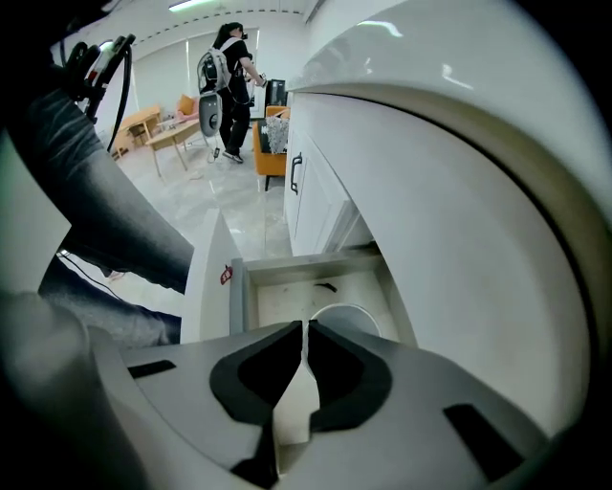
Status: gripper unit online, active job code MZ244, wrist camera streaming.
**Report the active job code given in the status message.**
The active job code is MZ244.

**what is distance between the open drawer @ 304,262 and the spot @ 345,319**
They're about 0.09 metres apart.

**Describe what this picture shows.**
A gripper reaches toward an open white drawer in a bright room, with someone in jeans close by on the left and a person in dark clothes standing in the background near some furniture.

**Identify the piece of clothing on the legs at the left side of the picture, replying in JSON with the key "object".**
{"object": "jeans"}

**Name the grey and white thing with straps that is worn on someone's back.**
It is a backpack.

